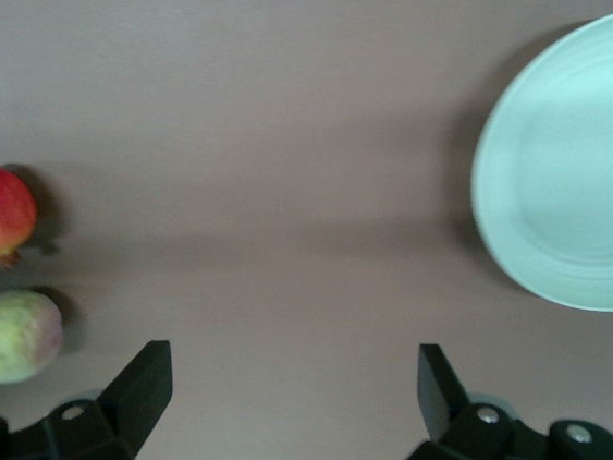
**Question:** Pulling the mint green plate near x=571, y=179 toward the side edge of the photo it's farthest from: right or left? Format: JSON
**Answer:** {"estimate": "left"}

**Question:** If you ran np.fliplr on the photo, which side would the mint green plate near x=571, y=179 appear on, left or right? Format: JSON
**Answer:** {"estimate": "left"}

